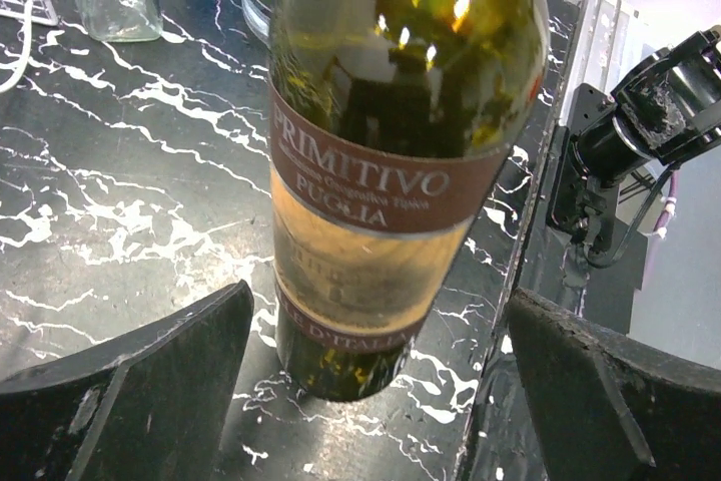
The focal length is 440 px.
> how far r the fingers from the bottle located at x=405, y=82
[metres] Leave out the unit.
0.078
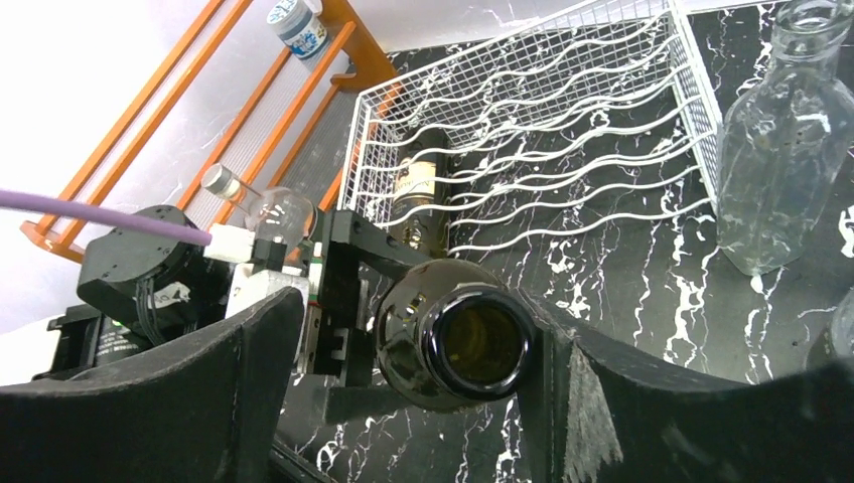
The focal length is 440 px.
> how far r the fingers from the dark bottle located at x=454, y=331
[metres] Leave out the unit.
0.035
